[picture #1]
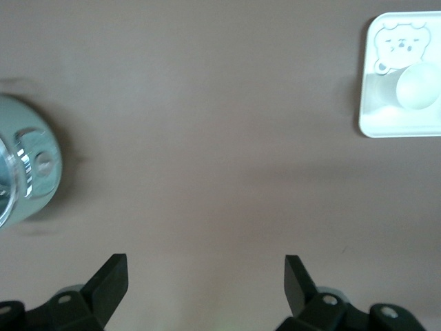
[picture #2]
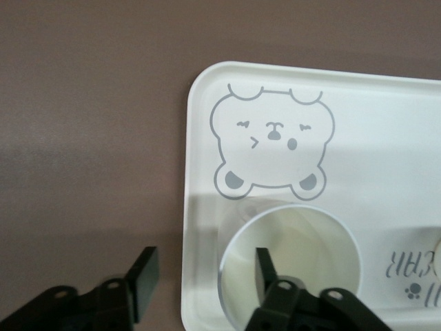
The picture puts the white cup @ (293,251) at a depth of 203 millimeters.
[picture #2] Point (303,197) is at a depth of 219 millimeters.
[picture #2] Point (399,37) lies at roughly 227 millimeters from the camera.
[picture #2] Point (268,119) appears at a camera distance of 211 millimeters.
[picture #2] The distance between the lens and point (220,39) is 207 millimeters.
